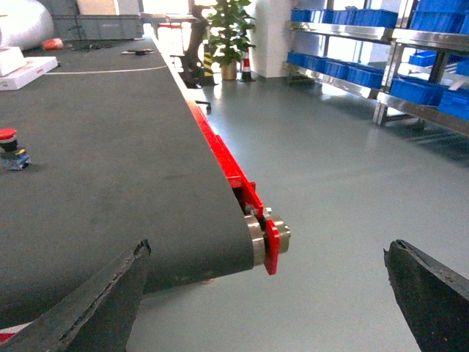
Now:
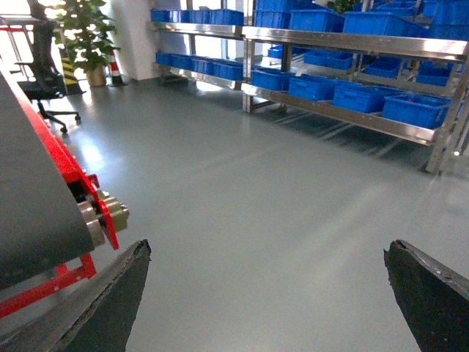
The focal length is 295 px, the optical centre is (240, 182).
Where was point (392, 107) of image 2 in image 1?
out of view
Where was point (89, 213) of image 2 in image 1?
[256, 229]
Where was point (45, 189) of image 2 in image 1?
[212, 192]
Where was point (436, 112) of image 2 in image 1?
out of view
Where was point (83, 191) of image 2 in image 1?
[245, 200]
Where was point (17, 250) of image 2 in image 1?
[189, 256]
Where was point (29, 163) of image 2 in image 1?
[195, 159]
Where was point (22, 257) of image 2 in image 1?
[191, 264]
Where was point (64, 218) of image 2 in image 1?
[232, 230]
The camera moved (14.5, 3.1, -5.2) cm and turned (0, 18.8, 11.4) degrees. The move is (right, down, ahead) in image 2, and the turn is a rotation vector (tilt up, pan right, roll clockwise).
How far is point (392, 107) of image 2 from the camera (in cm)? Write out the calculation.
Match in image 1: out of view, so can't triangulate
Depth by eye ≈ 218.0 cm
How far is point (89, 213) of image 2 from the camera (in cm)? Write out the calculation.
Match in image 1: (256, 229)
Lens distortion: small
With the camera's turn undone = (256, 229) rotated by (0, -18.8, -11.4) degrees = (167, 236)
Parallax in x = 167 − 89 = 78 px
Pixels from centre = 167 − 240 = -73 px
Depth = (focal length × move right − pixels from centre × move ahead) ÷ parallax = (295 × 14.5 − (-73) × (-5.2)) ÷ 78 = (4277.5 − 379.6) ÷ 78 = 3897.9 ÷ 78 = 50.0 cm
